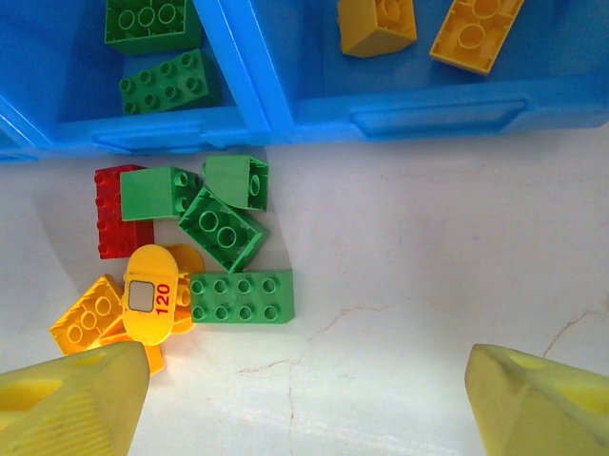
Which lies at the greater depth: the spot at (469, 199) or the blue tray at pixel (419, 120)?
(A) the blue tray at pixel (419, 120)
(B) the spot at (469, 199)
(B) the spot at (469, 199)

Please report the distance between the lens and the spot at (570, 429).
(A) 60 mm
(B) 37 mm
(A) 60 mm

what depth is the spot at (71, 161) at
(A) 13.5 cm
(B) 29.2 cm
(B) 29.2 cm

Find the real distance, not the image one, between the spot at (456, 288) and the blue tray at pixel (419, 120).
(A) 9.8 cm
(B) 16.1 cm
(A) 9.8 cm

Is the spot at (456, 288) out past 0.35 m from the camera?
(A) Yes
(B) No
(B) No

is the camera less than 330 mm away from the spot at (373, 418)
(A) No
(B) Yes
(B) Yes

